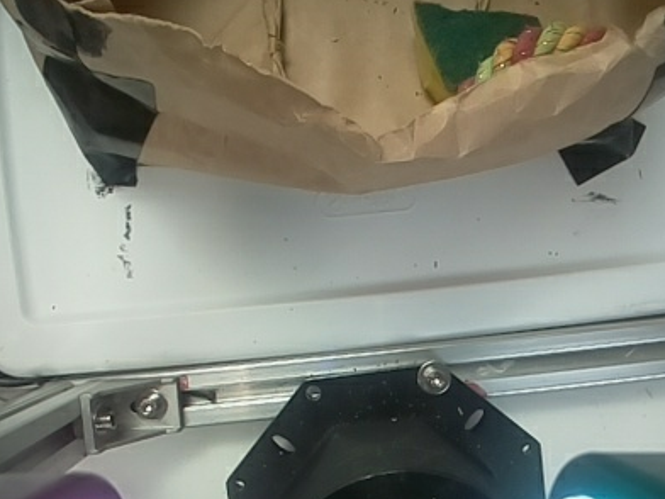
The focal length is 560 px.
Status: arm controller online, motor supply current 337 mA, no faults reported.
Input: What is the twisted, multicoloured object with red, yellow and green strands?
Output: It appears to be a piece of braided rope.
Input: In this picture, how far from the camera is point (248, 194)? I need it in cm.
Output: ~28.8 centimeters
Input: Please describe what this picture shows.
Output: The picture shows an open brown paper bag with a few items inside, secured with black tape to a white surface, with metal rails and a black bracket in the foreground.
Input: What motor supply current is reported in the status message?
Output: The reported motor supply current is 337 mA.
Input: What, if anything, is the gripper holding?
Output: The gripper does not appear to be holding anything.
